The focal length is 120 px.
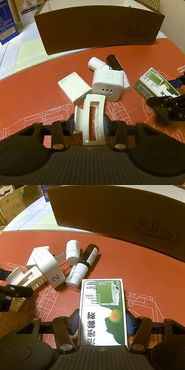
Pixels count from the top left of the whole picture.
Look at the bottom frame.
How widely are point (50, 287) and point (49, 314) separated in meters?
0.050

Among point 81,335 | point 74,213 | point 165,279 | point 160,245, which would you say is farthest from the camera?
point 74,213

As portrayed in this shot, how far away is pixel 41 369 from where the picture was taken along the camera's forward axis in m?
0.039

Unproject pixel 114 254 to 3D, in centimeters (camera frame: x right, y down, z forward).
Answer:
(4.3, -4.4, 23.3)

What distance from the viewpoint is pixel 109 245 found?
0.250m

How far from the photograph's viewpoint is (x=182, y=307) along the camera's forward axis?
0.154m

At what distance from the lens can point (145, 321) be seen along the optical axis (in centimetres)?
8.2

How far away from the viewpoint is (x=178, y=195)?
0.826 ft

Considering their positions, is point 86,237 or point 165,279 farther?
point 86,237

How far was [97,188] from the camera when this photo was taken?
176 mm

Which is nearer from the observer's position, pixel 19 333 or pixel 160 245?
pixel 19 333

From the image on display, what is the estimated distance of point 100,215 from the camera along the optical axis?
22.6cm

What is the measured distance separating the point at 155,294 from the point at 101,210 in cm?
18.4

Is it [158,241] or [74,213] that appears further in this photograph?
[74,213]

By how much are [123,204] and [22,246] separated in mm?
278

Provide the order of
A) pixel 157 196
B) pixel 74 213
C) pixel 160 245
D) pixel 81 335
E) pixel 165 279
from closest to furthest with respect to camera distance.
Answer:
pixel 81 335 < pixel 157 196 < pixel 165 279 < pixel 160 245 < pixel 74 213

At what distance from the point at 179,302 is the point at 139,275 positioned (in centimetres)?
8.4

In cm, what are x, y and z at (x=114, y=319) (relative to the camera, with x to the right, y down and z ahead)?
(2.2, 4.3, 11.7)

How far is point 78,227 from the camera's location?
0.288 meters

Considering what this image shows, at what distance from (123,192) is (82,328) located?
20.7 centimetres

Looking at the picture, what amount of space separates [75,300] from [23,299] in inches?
3.58

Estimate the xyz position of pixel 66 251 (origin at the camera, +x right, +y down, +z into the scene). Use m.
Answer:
(-0.048, -0.049, 0.223)

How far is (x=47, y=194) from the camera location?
0.432 metres
